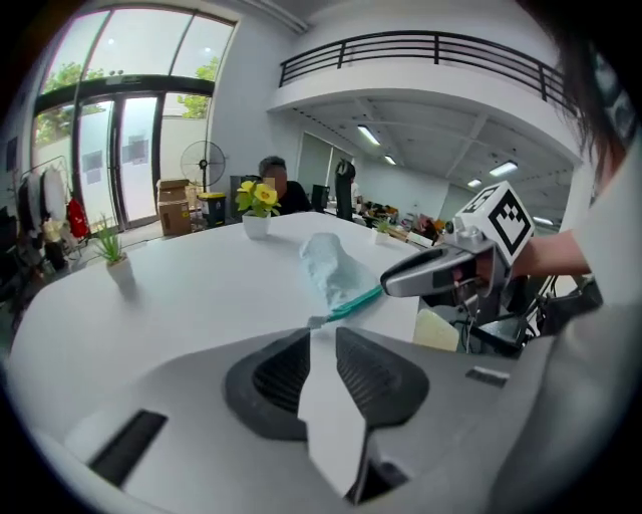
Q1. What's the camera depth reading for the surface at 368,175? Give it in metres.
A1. That's 5.40 m.

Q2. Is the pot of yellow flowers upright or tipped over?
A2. Upright

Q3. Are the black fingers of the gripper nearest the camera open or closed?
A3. Slightly open

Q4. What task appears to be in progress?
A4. Two grippers appear to be handling a soft, pale blue item with a teal edge on a white table.

